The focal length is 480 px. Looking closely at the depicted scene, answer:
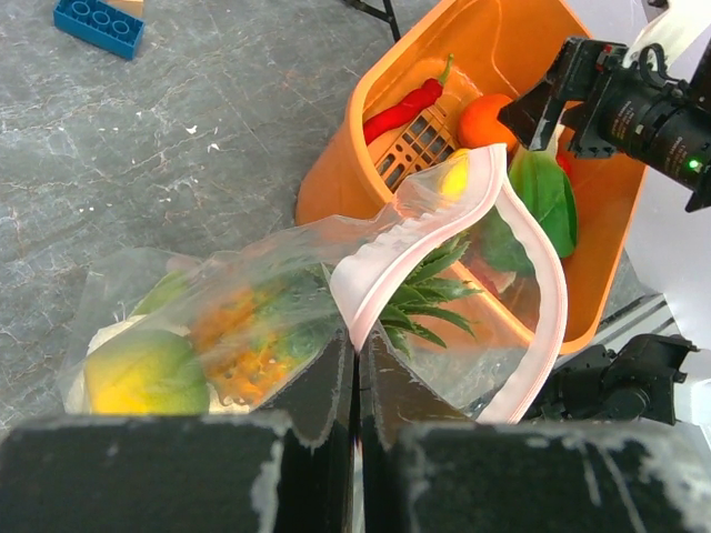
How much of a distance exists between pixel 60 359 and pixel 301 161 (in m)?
0.279

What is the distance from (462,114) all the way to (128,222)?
0.393 meters

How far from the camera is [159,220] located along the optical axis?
41.2 cm

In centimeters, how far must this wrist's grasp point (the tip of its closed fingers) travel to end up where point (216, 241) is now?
31.1

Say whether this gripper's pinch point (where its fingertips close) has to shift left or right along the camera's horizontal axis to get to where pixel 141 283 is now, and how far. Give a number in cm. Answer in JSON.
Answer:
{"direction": "left", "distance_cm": 17.4}

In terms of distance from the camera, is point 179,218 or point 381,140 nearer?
point 179,218

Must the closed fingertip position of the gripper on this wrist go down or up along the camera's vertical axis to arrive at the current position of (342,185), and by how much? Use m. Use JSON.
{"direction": "up", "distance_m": 0.079}

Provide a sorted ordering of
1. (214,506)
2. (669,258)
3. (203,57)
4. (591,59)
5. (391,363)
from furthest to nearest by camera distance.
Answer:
(669,258) > (203,57) > (591,59) > (391,363) > (214,506)

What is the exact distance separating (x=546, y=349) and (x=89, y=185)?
0.366 meters

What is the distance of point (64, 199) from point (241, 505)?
422 mm

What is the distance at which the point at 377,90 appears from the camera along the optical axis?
41.7cm

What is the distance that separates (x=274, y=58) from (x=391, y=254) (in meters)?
0.440

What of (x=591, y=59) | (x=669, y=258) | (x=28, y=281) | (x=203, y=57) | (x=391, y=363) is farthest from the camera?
(x=669, y=258)

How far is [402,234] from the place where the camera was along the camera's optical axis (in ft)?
0.539

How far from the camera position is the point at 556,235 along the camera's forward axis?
18.78 inches

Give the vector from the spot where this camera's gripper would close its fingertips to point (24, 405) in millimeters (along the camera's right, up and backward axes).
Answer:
(-230, -78, -185)

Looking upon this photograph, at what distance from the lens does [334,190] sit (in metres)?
0.371

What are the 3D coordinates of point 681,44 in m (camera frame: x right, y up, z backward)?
(0.266, 0.181, -0.383)

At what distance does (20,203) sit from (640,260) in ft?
2.694

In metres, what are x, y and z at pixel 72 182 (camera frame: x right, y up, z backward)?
(-0.227, 0.068, -0.388)

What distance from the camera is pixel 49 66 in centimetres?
40.4

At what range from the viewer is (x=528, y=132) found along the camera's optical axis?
0.455 metres

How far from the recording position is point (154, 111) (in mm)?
437

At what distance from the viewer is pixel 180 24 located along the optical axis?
47.4 cm

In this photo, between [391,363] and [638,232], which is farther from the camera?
[638,232]

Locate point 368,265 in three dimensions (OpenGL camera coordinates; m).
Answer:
(0.004, 0.000, -0.146)

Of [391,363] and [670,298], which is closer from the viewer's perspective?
[391,363]
